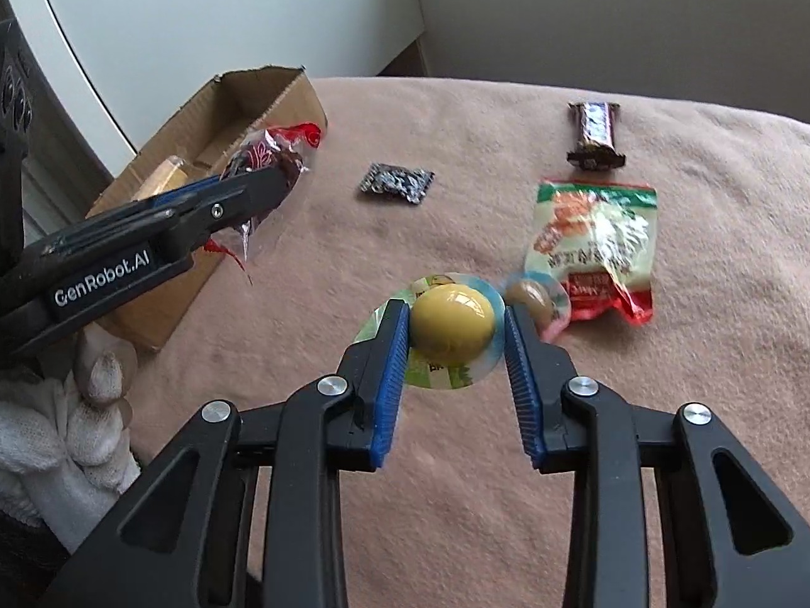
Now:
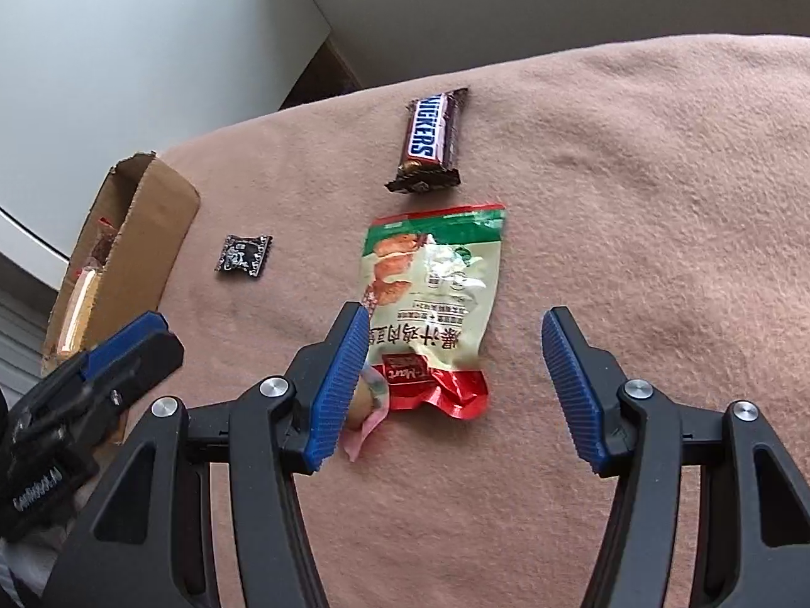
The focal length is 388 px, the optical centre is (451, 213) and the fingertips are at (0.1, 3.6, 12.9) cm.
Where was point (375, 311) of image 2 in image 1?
[561, 241]
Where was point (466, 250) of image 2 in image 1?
[631, 211]
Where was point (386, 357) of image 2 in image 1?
[573, 275]
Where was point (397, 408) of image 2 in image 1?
[576, 318]
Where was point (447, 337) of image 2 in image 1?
[623, 265]
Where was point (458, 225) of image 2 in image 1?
[623, 194]
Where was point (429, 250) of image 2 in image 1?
[604, 205]
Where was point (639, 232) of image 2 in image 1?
[739, 224]
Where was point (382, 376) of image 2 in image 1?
[565, 291]
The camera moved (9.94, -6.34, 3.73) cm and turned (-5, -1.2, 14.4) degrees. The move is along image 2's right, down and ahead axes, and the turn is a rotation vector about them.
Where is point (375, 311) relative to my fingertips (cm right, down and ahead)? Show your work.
Same point in image 1: (561, 241)
Lens distortion: small
Corrected for the turn = (561, 241) rotated by (5, 1.2, -14.4) degrees = (569, 178)
Shift in x = 569 - 375 = 194 px
Pixels from centre = 569 - 451 = 118 px
Depth = (focal length × move right - pixels from centre × move ahead) / shift = (388 × 9.94 - 118 × 3.73) / 194 = (3856.72 - 440.14) / 194 = 3416.58 / 194 = 17.6 cm
Right of the camera ≈ -3.6 cm
Down from the camera ≈ 4.6 cm
Offset = (right, down, depth) - fingertips = (-3.6, 4.6, 17.6) - (0.1, 3.6, 12.9) = (-3.7, 1.0, 4.7) cm
Between the fingers? no
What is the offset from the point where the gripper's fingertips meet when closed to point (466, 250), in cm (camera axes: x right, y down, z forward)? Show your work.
Same point in image 1: (631, 211)
Lens distortion: too large to triangulate
Estimated depth ≈ 17.1 cm
Right of the camera = (x - centre x) × depth / focal length = (466 - 451) × 17.1 / 388 = 0.7 cm
Down from the camera = (y - centre y) × depth / focal length = (250 - 213) × 17.1 / 388 = 1.6 cm
Offset = (right, down, depth) - fingertips = (0.7, 1.6, 17.1) - (0.1, 3.6, 12.9) = (0.6, -2.0, 4.2) cm
Between the fingers? no
